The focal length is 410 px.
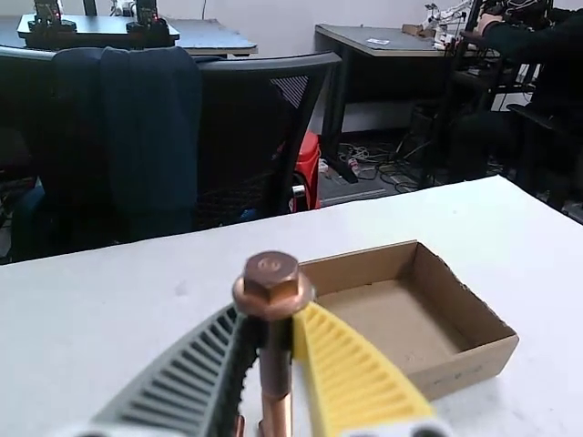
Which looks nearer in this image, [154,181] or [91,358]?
[91,358]

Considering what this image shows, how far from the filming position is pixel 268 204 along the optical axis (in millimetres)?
871

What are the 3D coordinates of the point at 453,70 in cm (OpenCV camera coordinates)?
(77.2, -72.0, 198.4)

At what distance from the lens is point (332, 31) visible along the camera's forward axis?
2.12 m

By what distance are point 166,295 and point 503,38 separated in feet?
5.54

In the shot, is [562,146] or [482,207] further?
[562,146]

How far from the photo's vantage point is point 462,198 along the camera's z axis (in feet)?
2.13

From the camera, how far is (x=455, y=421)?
13.09 inches

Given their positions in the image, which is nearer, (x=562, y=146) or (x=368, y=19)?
(x=562, y=146)

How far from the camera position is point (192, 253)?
18.98 inches

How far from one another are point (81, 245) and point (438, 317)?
1.743 ft

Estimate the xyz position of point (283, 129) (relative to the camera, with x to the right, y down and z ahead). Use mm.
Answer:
(-15, -159, 720)

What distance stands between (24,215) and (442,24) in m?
2.16

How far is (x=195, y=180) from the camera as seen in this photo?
0.55 meters

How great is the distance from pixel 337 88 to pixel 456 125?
729 mm

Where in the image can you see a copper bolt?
(273, 364)

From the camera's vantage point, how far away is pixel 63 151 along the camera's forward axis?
21.34 inches

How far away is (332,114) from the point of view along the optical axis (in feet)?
7.68
